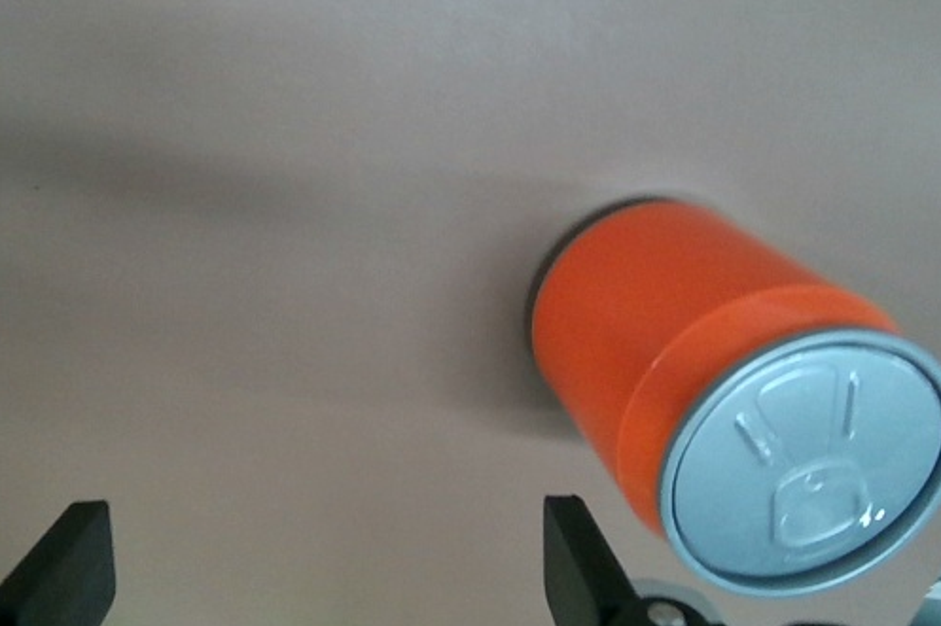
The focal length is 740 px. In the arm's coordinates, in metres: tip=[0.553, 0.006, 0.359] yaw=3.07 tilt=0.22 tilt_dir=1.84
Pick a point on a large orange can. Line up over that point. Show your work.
Large orange can: pixel (762, 413)
Spot straight below the gripper: (316, 160)
Gap right in the image: about 0.217 m
Gap up in the image: about -0.091 m
Image right, in the arm's axes = (cos(yaw), sin(yaw)) = (cos(3.07), sin(3.07)) = (-0.997, 0.072)
Image up, in the arm's axes = (-sin(yaw), cos(yaw)) = (-0.072, -0.997)
Move = gap right * image right + gap up * image up = 0.217 * (-0.997, 0.072) + (-0.091) * (-0.072, -0.997) = (-0.210, 0.106) m
New position = tip + move = (0.553, 0.006) + (-0.210, 0.106) = (0.343, 0.112) m
Distance to move = sqrt((-0.210)^2 + 0.106^2) = 0.235 m
Lined up before the move (within 0.02 m)? 0.235 >= 0.02, so no
